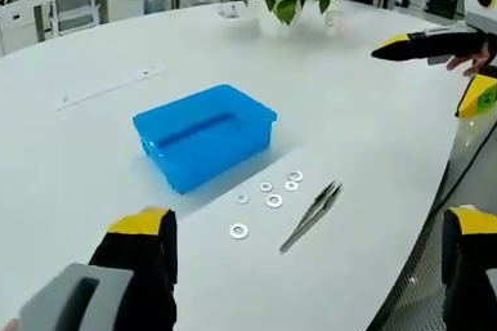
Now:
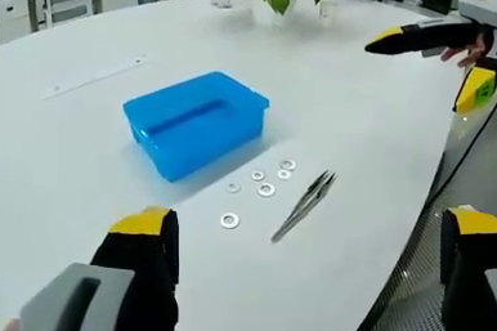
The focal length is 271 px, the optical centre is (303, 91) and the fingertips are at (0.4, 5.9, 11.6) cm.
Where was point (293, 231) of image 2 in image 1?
[301, 242]
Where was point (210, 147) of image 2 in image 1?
[219, 160]
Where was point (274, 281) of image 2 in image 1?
[282, 289]
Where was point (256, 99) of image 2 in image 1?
[264, 112]
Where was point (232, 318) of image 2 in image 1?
[239, 325]
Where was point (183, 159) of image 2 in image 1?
[192, 171]
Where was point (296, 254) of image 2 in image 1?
[303, 264]
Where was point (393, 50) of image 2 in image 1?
[399, 57]
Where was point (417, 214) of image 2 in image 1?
[422, 222]
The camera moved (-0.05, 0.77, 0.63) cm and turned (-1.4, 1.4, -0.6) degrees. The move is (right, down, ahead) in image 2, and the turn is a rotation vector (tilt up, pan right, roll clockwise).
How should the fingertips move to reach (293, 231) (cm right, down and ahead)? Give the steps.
Match in image 1: (301, 242)
Lens distortion: too large to triangulate
Depth by eye ≈ 24.7 cm
Right of the camera ≈ -1.0 cm
Down from the camera ≈ 14.2 cm
Offset = (right, down, depth) − fingertips = (-1.0, 14.2, 24.7) − (0.4, 5.9, 11.6) = (-1.4, 8.3, 13.1) cm
Between the fingers? no
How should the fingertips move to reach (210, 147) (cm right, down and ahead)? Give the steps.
Match in image 1: (219, 160)
Lens distortion: small
Corrected for the turn = (219, 160) rotated by (1.4, -1.4, 0.6) degrees = (212, 153)
Parallax in y = 153 − 147 = 6 px, too small to triangulate
Depth by eye ≈ 30.3 cm
Right of the camera ≈ -11.0 cm
Down from the camera ≈ 6.6 cm
Offset = (right, down, depth) − fingertips = (-11.0, 6.6, 30.3) − (0.4, 5.9, 11.6) = (-11.4, 0.7, 18.7) cm
Between the fingers? no
